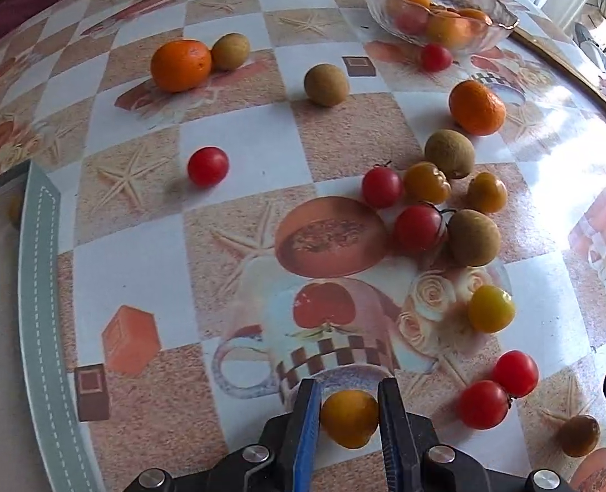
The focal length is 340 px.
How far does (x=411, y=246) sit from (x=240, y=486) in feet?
0.39

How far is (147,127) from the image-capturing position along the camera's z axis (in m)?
0.19

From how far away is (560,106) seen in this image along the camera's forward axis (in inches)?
8.76

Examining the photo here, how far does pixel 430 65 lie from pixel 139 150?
0.648 feet

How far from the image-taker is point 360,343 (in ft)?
0.45

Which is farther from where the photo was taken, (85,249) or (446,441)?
(85,249)

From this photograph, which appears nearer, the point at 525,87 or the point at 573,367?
the point at 573,367

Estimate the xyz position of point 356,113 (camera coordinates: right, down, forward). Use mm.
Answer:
(29, -80, 193)

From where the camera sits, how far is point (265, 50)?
0.22m

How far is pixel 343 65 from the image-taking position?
21.3 cm

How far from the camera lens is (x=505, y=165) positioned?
0.605 feet

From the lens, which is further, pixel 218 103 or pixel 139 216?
pixel 218 103

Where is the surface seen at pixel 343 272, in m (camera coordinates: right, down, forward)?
(0.018, 0.012, 0.151)

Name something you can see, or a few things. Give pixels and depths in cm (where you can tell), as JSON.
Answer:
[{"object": "table", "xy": [246, 142], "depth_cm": 18.1}, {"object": "yellow tomato", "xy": [349, 416], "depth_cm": 10.9}, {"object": "glass bowl", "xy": [490, 4]}]

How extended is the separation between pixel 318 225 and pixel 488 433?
0.413 feet

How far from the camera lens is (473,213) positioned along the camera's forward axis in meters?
0.14

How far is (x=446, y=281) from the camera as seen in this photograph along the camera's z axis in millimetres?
151

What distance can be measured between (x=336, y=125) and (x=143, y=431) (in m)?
0.18
